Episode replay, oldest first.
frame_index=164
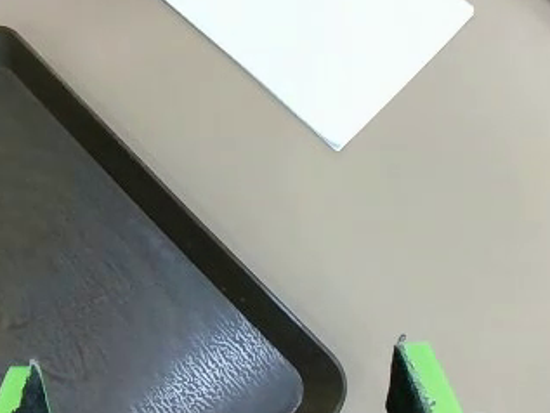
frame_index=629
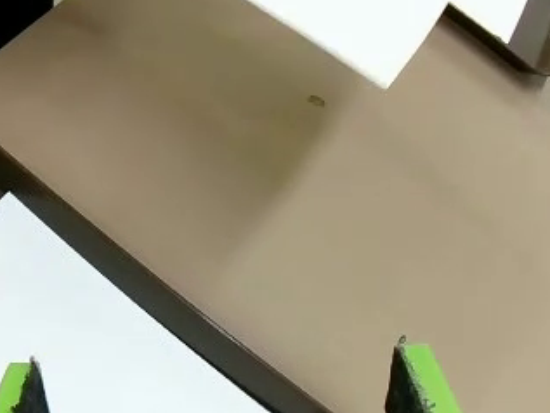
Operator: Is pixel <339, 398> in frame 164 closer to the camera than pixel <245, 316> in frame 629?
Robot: yes
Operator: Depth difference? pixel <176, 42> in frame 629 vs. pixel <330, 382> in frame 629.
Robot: about 84 mm
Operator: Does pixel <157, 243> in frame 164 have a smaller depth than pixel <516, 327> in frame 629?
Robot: yes
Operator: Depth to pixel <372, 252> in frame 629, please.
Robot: about 522 mm
